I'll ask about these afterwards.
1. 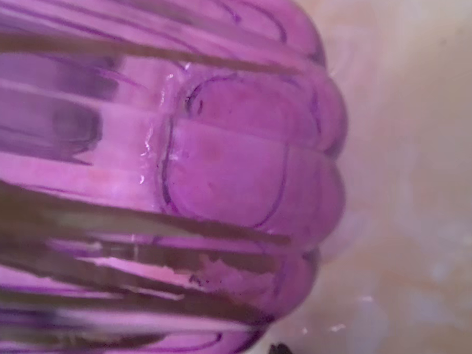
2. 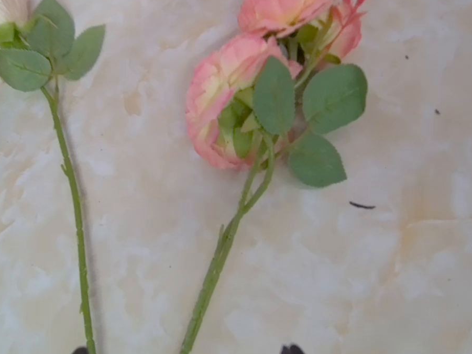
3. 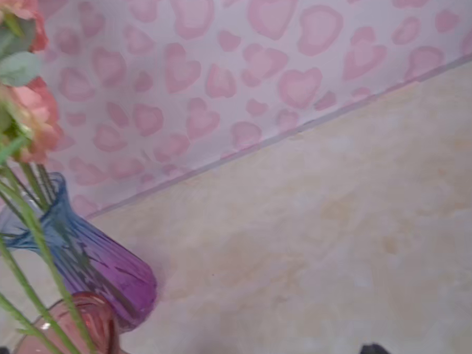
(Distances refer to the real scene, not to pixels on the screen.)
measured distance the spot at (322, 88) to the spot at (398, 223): 0.26 metres
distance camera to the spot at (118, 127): 0.63 metres
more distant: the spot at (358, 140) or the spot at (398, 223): The spot at (358, 140)
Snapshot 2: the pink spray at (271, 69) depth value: 0.20 metres
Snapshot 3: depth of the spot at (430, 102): 0.56 metres
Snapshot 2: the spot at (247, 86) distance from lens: 0.20 metres
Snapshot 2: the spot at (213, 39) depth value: 0.27 metres
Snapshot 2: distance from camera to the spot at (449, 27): 0.26 metres
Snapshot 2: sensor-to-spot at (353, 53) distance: 0.26 metres
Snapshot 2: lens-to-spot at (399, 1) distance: 0.27 metres
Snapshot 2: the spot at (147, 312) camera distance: 0.22 metres
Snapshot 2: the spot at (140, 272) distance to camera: 0.23 metres
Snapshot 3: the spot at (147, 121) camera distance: 0.62 metres
